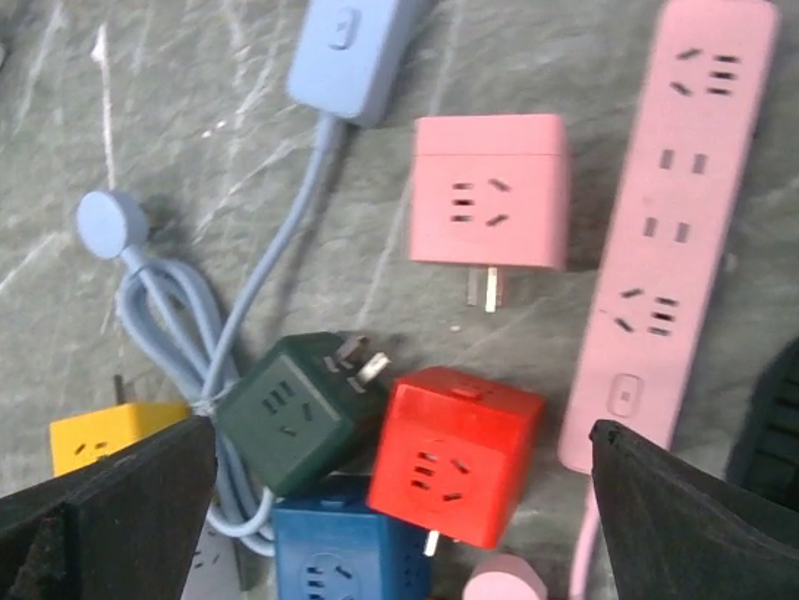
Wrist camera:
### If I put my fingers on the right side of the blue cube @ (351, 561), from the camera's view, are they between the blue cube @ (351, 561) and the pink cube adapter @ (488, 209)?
Yes.

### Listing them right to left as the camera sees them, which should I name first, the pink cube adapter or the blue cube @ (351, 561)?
The pink cube adapter.

